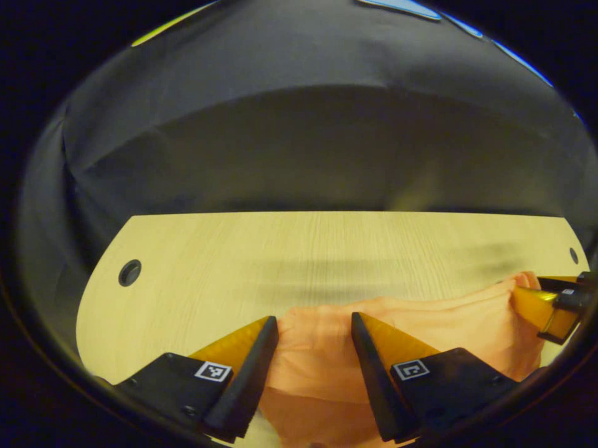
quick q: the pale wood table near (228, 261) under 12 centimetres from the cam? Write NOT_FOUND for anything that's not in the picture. no
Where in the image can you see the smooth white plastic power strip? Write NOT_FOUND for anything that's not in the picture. NOT_FOUND
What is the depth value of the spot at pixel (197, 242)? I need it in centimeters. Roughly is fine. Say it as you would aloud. thirty-three centimetres
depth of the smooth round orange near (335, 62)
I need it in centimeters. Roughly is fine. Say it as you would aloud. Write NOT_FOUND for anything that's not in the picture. NOT_FOUND
